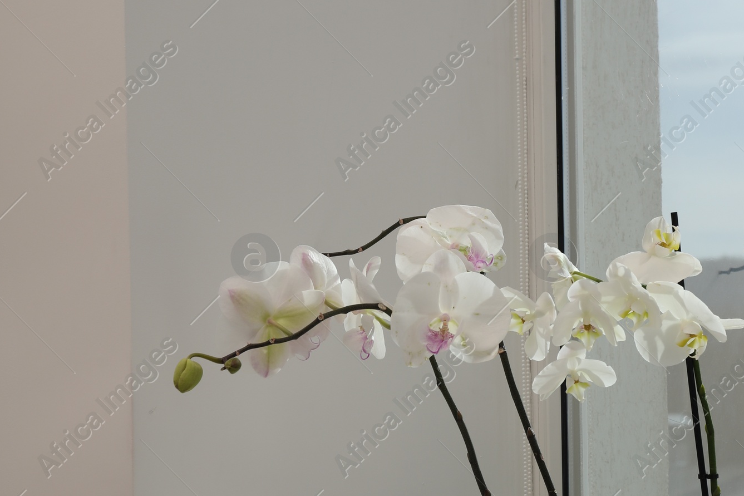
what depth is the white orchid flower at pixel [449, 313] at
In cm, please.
128.5 cm

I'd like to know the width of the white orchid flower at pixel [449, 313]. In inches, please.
3.3 in

